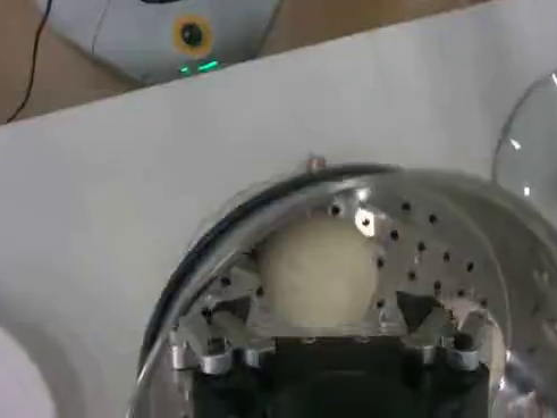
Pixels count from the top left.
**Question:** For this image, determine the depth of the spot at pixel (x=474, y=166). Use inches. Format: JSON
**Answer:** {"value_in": 17.4}

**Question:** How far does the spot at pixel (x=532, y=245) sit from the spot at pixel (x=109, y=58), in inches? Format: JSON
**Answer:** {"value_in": 34.8}

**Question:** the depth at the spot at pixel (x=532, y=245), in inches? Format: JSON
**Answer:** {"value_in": 9.0}

